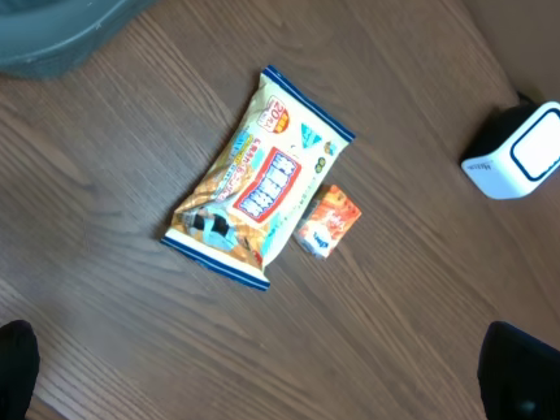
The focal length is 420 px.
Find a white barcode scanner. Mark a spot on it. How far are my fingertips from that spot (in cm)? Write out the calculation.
Where the fingertips would meet: at (247, 346), depth ~ 9.5 cm
White barcode scanner: at (525, 142), depth ~ 54.9 cm
Forward = object depth - fingertip depth = 54.9 - 9.5 = 45.4 cm
Right of the fingertips ~ 36.0 cm
Down from the fingertips ~ -10.5 cm
Distance = sqrt(forward**2 + right**2 + down**2) = sqrt(45.4**2 + 36.0**2 + (-10.5)**2) = 58.9 cm
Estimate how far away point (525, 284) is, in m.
0.665
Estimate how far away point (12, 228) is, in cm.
39.8
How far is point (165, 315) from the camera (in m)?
0.454
